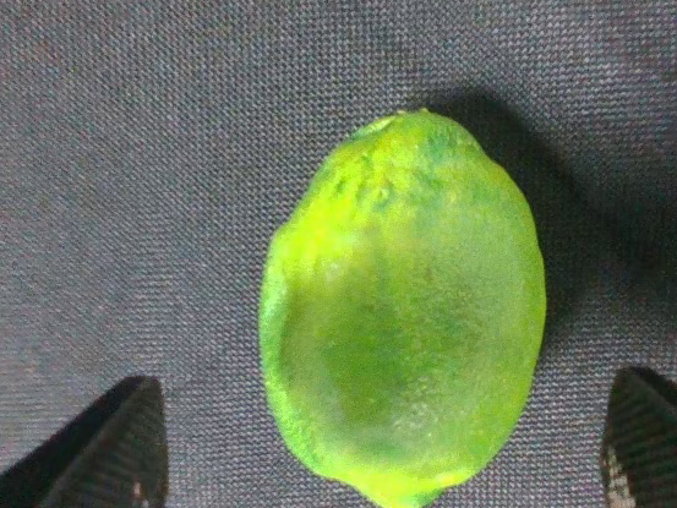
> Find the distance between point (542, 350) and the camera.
Roughly 198 millimeters from the viewpoint.
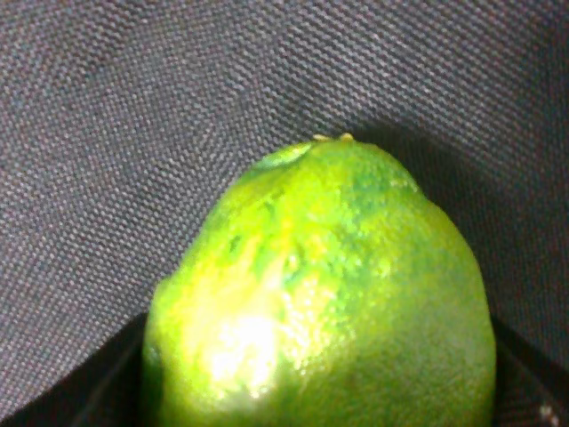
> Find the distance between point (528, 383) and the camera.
Roughly 81 millimeters from the viewpoint.
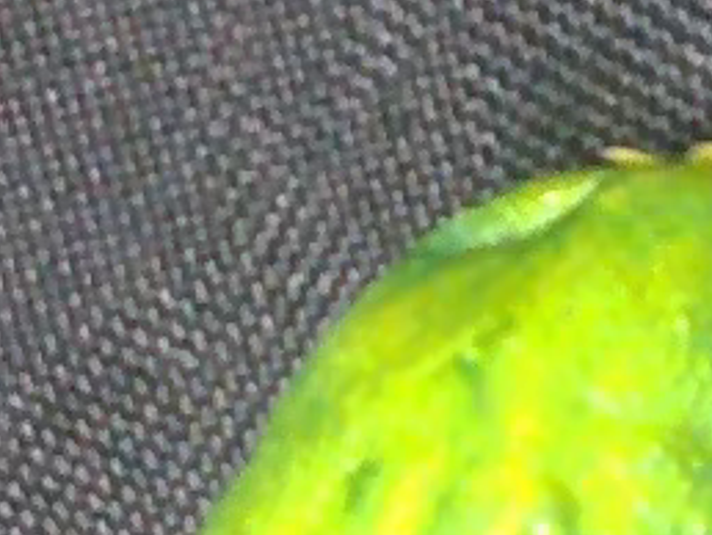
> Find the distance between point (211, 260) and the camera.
Roughly 135 millimeters from the viewpoint.
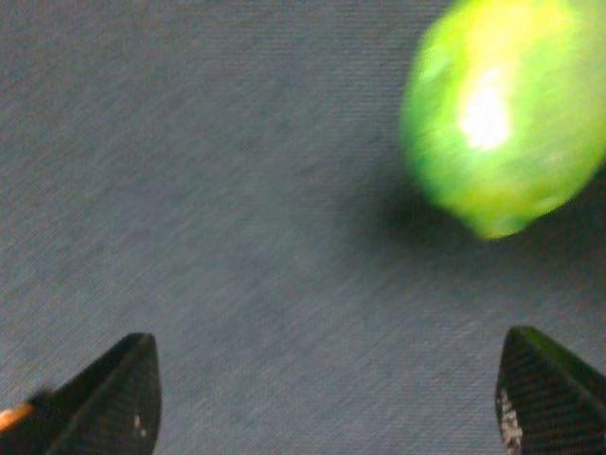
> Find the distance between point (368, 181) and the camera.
Roughly 221 millimeters from the viewpoint.
